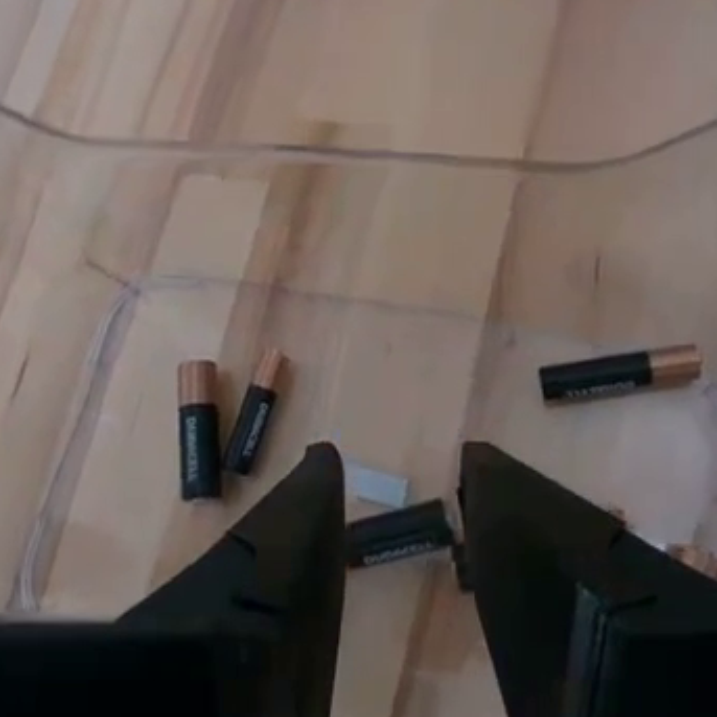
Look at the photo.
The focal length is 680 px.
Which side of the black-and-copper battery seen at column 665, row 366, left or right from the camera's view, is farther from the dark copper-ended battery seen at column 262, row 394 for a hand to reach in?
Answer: right
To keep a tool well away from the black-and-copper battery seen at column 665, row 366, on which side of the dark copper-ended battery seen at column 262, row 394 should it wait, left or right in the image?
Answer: left
